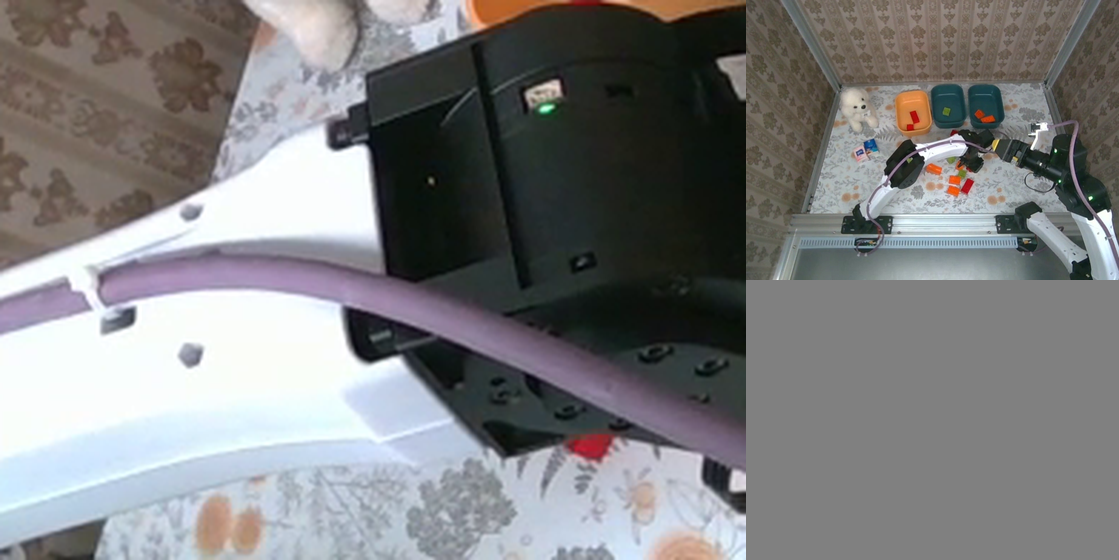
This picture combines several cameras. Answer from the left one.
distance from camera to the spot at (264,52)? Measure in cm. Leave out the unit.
90
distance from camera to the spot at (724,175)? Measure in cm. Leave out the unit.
21
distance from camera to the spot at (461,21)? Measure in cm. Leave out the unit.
71
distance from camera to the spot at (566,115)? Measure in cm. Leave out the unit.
20
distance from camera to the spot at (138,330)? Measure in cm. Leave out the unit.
23
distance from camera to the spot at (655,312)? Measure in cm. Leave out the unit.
19
